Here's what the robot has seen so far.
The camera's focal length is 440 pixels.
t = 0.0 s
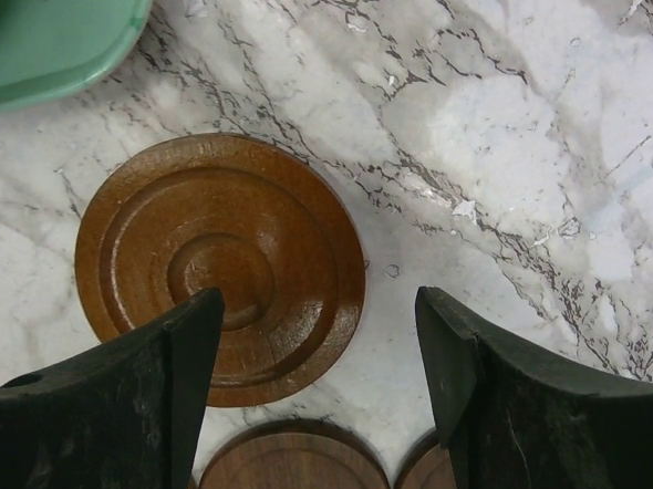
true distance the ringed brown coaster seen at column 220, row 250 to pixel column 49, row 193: 2.7 inches.
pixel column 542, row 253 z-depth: 6.8 inches.
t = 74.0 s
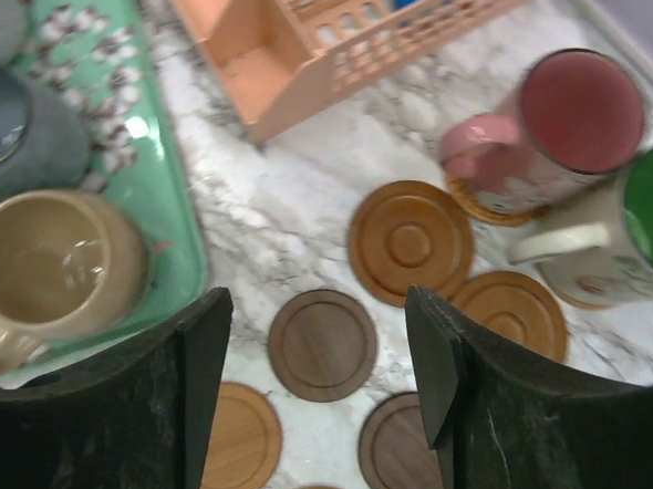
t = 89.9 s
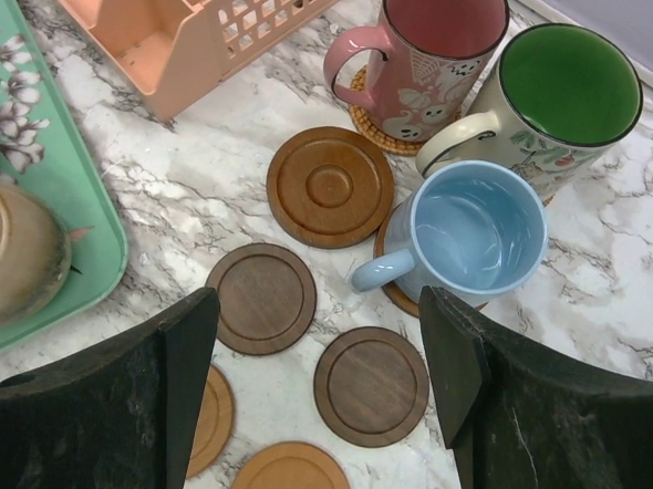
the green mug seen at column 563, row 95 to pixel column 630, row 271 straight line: 6.6 inches.
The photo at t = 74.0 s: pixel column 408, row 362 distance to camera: 14.2 inches.
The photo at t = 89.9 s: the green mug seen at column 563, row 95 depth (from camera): 13.5 inches.
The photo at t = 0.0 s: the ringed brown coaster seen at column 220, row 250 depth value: 6.5 inches.
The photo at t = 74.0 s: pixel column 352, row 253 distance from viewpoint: 14.4 inches.
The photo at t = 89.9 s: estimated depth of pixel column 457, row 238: 14.1 inches.
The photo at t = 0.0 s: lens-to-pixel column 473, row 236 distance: 6.7 inches.
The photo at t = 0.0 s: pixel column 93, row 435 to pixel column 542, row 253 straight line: 6.4 inches.
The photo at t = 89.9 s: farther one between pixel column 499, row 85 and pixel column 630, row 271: Pixel column 630, row 271.
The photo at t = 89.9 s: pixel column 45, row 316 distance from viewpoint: 13.2 inches.
